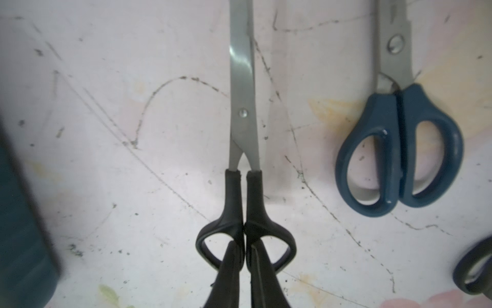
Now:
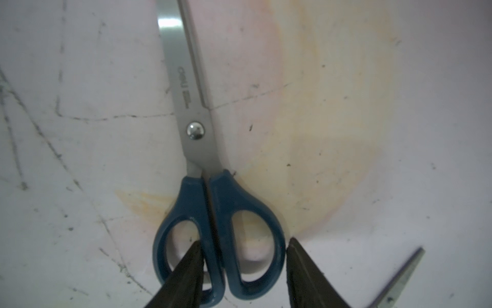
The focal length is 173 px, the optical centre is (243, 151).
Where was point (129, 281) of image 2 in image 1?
[303, 186]
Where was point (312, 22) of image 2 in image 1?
out of view
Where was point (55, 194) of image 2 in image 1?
[259, 106]
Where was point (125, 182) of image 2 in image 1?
[317, 90]
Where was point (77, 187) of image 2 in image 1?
[277, 97]
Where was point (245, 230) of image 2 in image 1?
[418, 133]
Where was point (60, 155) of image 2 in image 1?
[269, 69]
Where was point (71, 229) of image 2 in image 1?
[266, 138]
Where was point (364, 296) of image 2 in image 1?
out of view
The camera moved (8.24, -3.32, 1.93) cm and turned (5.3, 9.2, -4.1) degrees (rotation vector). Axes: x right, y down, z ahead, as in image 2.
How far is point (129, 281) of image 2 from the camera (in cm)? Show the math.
Same point in image 1: (303, 186)
Lens distortion: small, but non-square pixels can throw off triangulation
Estimated depth ~ 9.6 cm
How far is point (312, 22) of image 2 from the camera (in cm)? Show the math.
Same point in image 1: out of view, so can't triangulate
Estimated depth ~ 7.4 cm
